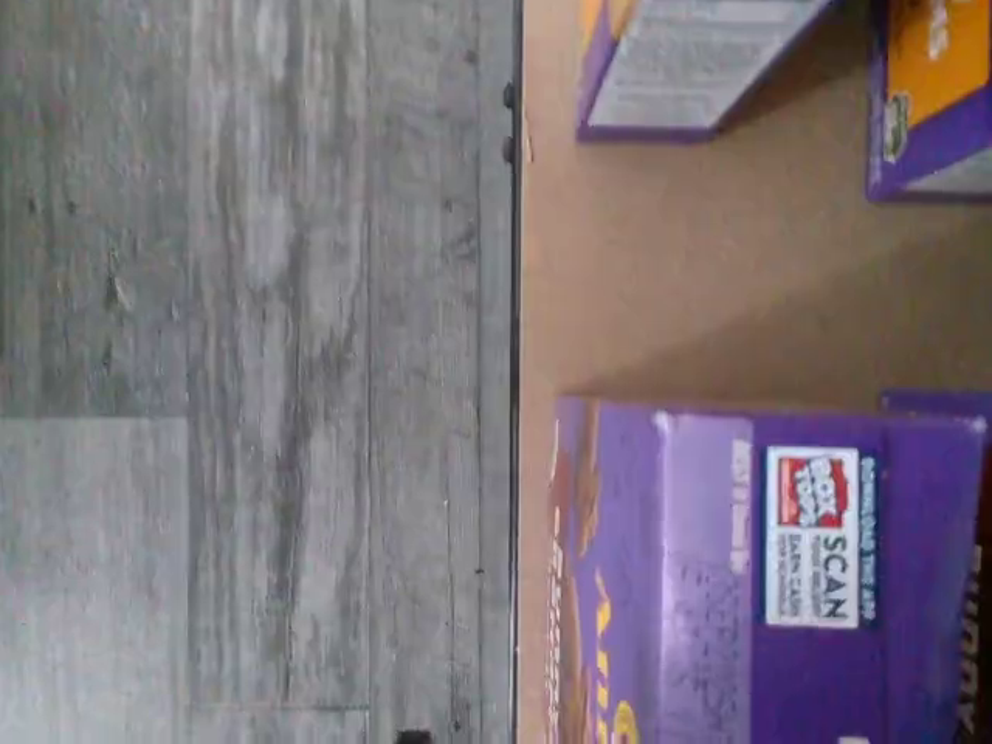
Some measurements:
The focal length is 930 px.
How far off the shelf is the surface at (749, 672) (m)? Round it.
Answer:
0.21 m
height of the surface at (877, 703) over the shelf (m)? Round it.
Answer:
0.21 m
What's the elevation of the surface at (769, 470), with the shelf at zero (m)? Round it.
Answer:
0.20 m
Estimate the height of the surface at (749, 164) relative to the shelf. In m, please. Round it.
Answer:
0.00 m
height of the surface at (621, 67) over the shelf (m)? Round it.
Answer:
0.08 m
